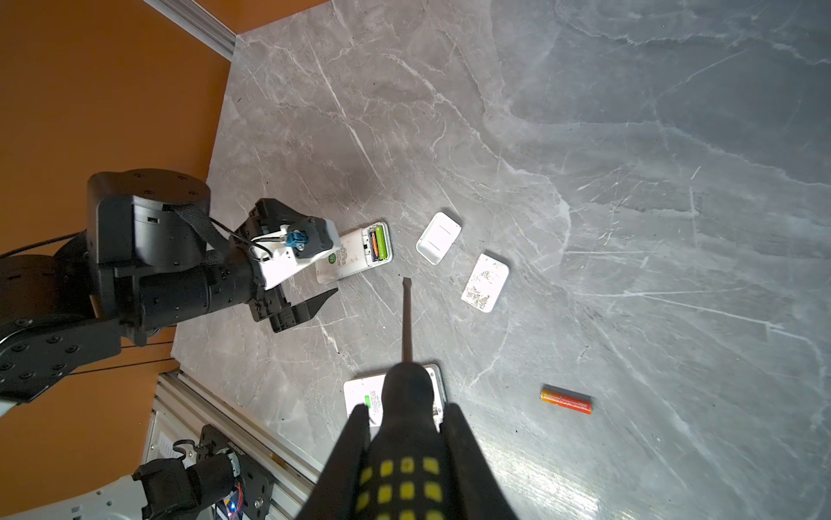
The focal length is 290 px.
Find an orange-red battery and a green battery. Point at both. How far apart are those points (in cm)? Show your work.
Orange-red battery: at (567, 401), depth ≈ 27.7 cm
Green battery: at (379, 230), depth ≈ 40.3 cm
Difference across the image ≈ 24.9 cm
Depth difference = 40.3 - 27.7 = 12.6 cm
Distance = √(difference across the image² + depth difference²) = √(24.9² + 12.6²) = 27.9 cm
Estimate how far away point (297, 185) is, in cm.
51.4
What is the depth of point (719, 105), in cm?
25.7
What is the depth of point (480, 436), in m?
0.32
